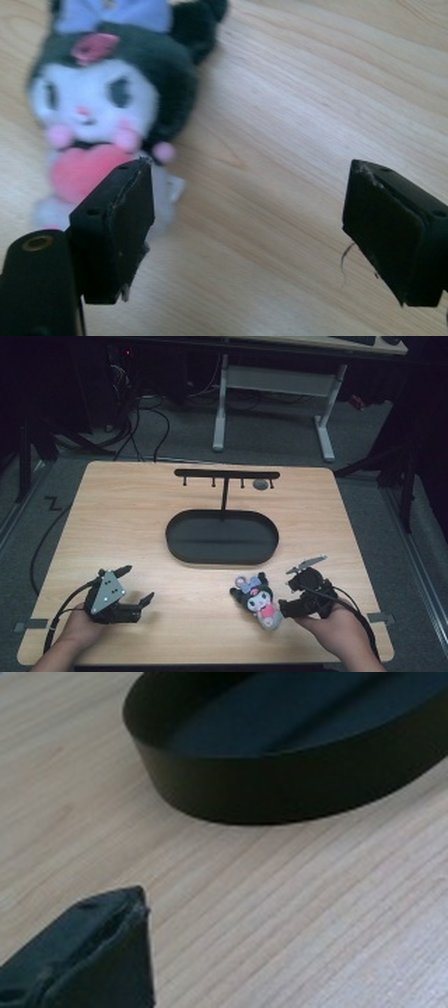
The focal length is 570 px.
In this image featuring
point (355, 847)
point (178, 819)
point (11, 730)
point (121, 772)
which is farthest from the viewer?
point (11, 730)

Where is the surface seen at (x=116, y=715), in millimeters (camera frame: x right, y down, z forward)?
(-59, -70, 342)

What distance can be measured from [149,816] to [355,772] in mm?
92

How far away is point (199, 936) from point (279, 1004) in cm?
4.1

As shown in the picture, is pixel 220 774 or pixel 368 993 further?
pixel 220 774

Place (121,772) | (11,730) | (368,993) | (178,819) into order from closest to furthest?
(368,993)
(178,819)
(121,772)
(11,730)

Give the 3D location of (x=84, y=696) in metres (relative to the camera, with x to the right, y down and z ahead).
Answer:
(-0.084, -0.088, 0.377)

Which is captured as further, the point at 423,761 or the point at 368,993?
the point at 423,761

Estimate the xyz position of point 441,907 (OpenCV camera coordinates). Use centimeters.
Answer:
(6.6, 2.0, 16.4)

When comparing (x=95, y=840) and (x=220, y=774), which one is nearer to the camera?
(x=220, y=774)

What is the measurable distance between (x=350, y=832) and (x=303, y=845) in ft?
0.059

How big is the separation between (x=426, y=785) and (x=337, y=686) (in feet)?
0.315

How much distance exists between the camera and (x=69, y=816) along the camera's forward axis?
26.9cm

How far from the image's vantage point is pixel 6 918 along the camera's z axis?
22.6 cm

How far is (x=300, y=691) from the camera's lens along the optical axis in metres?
0.293

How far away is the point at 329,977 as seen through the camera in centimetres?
15.8

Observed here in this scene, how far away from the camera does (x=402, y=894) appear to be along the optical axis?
0.173m

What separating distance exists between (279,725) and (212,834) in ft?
0.248

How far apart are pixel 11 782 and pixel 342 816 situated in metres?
0.181

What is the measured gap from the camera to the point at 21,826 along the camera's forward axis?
274 millimetres

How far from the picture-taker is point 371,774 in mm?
207

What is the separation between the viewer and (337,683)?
28.9 centimetres

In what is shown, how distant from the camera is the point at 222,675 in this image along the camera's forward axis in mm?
318
